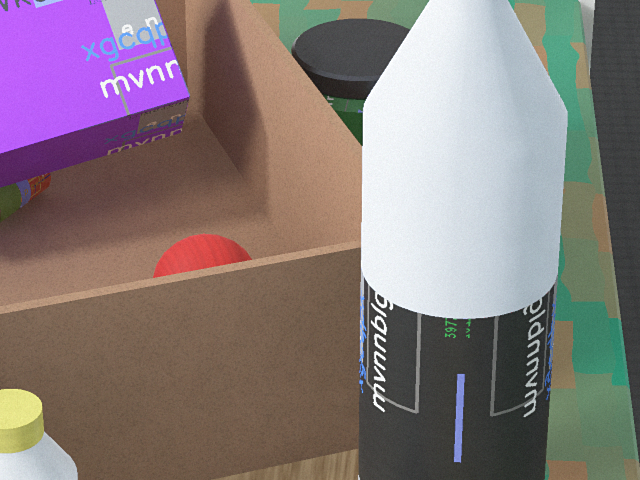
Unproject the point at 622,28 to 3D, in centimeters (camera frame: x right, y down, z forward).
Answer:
(45.3, -31.7, 349.8)

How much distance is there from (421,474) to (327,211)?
0.811 ft

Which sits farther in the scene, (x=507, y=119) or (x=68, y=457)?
(x=68, y=457)

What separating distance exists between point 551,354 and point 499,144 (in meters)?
0.130

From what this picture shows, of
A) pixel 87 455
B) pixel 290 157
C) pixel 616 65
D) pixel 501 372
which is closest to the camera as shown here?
pixel 501 372

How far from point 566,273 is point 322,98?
0.610 ft

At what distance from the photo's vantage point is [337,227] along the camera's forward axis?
1.255 meters

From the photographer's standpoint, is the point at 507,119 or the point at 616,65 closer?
the point at 507,119

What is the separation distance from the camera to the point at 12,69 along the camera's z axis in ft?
4.301

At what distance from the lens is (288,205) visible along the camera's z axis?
4.384 feet

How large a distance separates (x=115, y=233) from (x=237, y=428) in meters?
0.243

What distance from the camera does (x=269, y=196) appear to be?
1.371 meters

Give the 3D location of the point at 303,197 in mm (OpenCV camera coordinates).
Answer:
(-9, -24, 1305)

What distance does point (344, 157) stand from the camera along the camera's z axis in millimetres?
1222

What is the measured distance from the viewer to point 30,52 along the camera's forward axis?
1.315 meters

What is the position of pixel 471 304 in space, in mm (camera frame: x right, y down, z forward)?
(65, 28, 1005)

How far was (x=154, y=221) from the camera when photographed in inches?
54.14

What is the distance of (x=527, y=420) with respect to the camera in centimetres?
105.2

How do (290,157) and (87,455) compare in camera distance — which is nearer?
(87,455)

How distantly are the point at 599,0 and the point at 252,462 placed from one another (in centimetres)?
250.2

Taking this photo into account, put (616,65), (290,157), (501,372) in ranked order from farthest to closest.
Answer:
(616,65), (290,157), (501,372)

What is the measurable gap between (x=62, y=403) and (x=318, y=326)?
13.0 centimetres

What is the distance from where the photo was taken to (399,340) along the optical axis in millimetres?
1025
